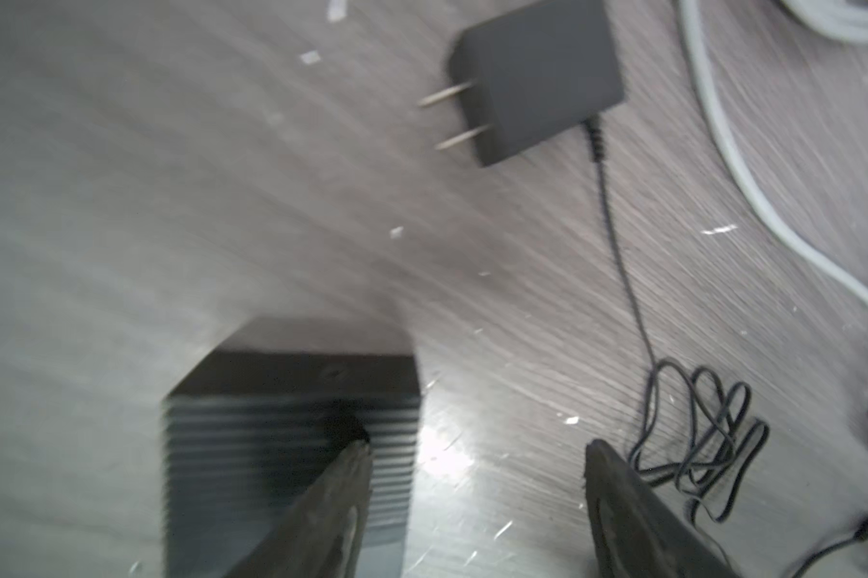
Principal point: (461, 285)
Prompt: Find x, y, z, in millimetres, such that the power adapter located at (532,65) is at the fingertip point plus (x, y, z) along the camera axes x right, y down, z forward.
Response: (18, -109, 2)

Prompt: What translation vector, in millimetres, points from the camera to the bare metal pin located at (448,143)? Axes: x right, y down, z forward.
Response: (-9, -44, 114)

